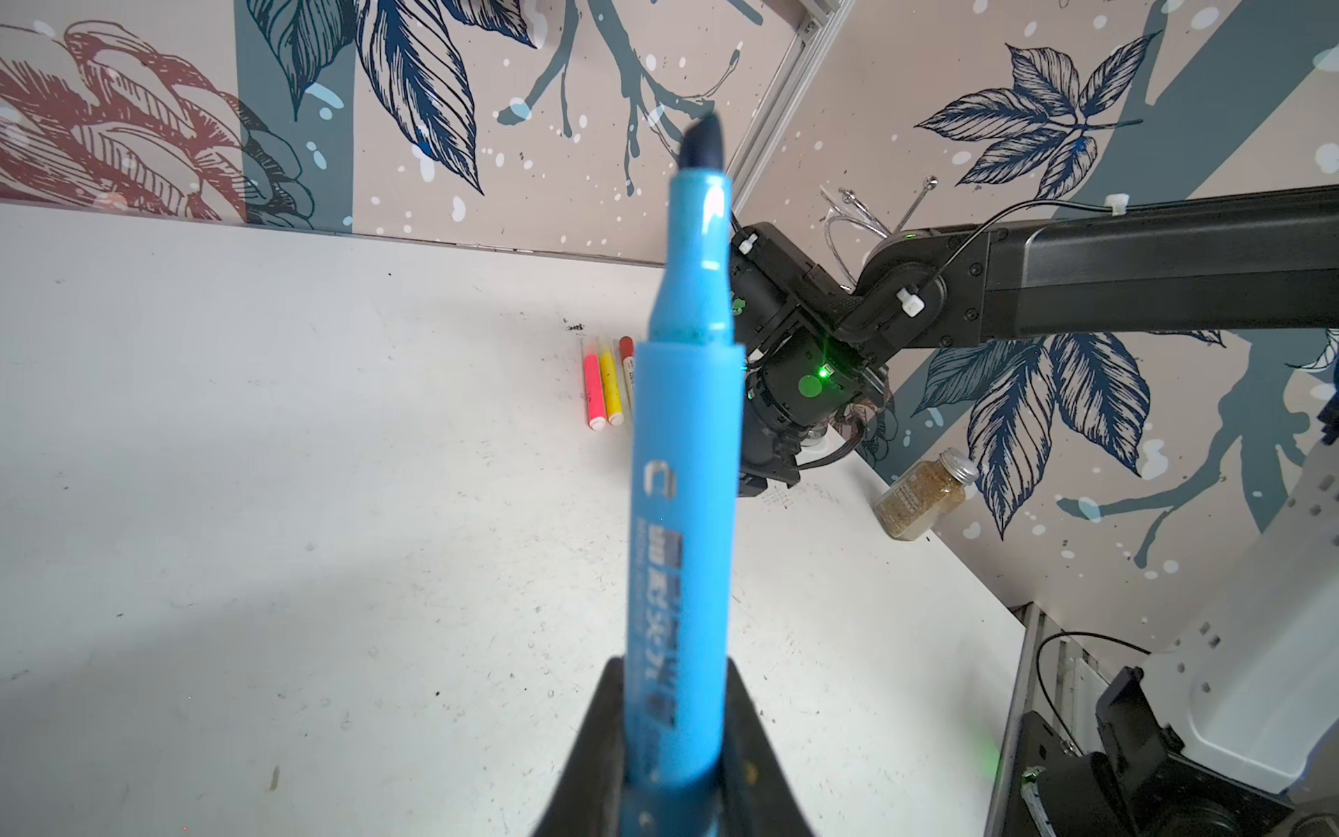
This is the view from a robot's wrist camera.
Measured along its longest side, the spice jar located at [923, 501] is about 12 cm.
